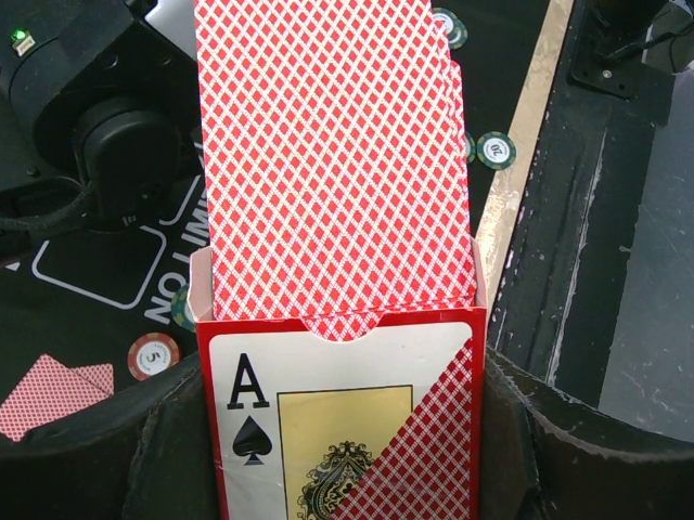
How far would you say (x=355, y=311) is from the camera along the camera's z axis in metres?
0.11

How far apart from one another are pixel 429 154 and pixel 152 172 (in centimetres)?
13.3

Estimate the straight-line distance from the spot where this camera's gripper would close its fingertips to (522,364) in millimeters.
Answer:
299

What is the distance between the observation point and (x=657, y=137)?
0.45m

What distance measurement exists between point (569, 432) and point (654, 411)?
0.41 metres

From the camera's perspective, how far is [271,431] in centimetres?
10.6

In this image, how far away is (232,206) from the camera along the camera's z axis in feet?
0.36

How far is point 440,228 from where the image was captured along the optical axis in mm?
112

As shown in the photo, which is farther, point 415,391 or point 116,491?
point 415,391

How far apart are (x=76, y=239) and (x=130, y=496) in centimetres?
39.3

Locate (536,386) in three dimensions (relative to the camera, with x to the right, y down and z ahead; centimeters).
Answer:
(4.1, 2.7, 9.7)

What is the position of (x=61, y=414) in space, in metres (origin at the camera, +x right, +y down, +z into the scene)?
(-0.224, 0.122, 0.378)

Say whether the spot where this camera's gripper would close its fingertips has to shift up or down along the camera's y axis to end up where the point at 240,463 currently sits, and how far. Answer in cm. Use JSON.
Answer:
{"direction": "down", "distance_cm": 2.1}

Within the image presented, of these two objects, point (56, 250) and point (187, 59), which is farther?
point (56, 250)

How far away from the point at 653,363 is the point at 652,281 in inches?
3.01

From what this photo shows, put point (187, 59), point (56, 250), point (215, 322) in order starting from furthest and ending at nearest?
1. point (56, 250)
2. point (187, 59)
3. point (215, 322)

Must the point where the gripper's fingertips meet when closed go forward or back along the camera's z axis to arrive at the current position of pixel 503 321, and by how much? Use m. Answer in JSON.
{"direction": "forward", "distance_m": 0.259}

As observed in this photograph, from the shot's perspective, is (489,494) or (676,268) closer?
(489,494)

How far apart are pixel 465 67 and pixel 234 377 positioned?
1.487 ft

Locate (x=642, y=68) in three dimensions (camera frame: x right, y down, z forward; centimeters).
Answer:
(31.2, -20.2, 46.9)

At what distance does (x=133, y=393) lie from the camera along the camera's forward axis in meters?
0.10

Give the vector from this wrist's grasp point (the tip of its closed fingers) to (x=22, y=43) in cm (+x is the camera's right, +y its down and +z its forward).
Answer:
(-10.5, -9.4, 0.6)

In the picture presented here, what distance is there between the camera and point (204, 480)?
4.25 inches

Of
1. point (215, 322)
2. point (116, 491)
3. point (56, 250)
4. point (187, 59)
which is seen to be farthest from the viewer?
point (56, 250)

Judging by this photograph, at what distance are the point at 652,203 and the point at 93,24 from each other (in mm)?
474

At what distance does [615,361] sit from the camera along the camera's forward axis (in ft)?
1.30

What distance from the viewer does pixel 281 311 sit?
10.7 centimetres
